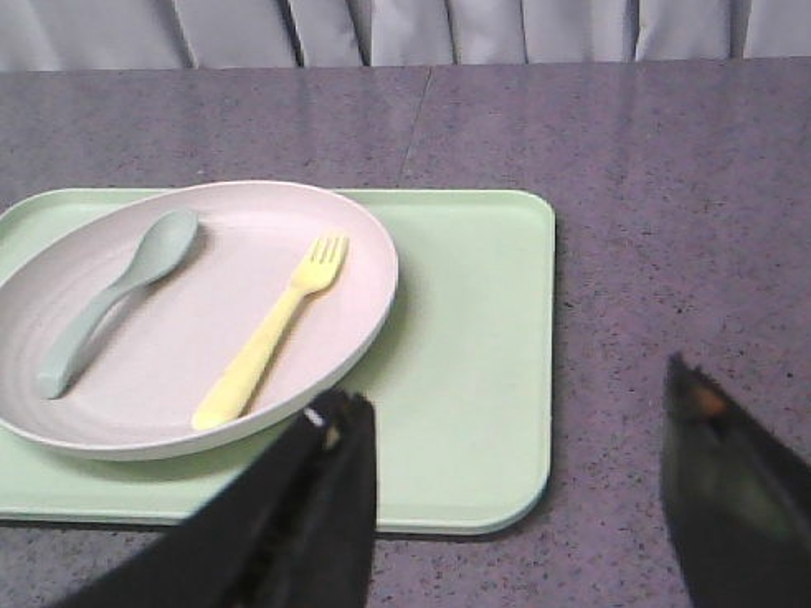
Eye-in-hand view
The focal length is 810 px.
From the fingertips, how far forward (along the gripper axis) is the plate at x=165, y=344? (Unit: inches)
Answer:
11.9 inches
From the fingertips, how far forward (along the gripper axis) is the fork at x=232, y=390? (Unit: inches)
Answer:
10.2 inches
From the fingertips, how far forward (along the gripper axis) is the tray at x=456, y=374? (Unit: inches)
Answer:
10.8 inches
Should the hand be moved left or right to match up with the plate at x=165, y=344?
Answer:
Left
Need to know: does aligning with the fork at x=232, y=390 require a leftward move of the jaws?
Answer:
Yes
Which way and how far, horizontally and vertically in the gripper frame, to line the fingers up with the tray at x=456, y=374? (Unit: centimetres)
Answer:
2.6 centimetres left, 15.6 centimetres down
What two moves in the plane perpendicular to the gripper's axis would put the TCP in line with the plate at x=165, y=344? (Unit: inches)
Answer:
7.5 inches left, 6.1 inches down
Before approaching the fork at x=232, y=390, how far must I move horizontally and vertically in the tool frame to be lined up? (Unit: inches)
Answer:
5.5 inches left, 6.1 inches down
